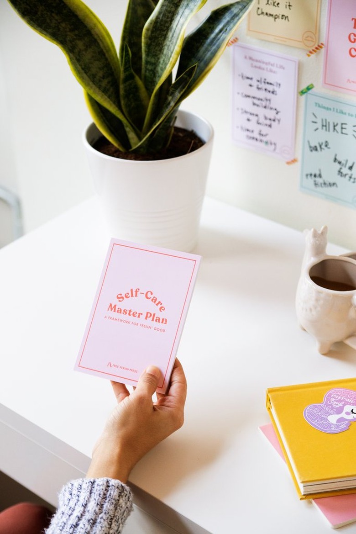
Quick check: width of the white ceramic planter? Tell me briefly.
Something like 190 millimeters.
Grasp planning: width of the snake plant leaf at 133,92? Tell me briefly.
Probably around 34 millimeters.
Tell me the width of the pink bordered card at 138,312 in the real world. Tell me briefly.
Around 105 millimeters, I'd say.
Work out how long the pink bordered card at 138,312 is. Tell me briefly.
Maybe 161 millimeters.
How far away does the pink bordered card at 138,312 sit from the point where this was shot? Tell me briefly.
About 994 millimeters.
